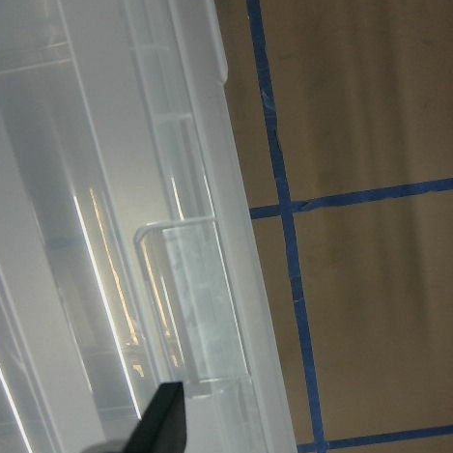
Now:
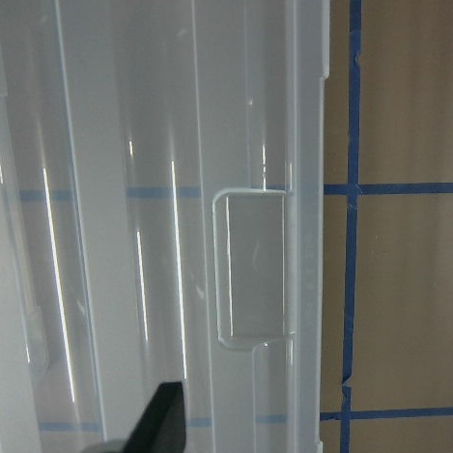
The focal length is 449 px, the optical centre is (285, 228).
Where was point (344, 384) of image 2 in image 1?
out of view
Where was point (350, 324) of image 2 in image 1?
out of view
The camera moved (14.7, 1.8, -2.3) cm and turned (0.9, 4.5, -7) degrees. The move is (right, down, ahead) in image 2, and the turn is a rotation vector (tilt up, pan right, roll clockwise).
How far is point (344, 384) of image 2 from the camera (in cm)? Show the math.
In image 1: out of view, so can't triangulate
Estimated depth ≈ 46.3 cm
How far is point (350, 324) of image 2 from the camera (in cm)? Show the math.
In image 1: out of view, so can't triangulate
Estimated depth ≈ 44.7 cm
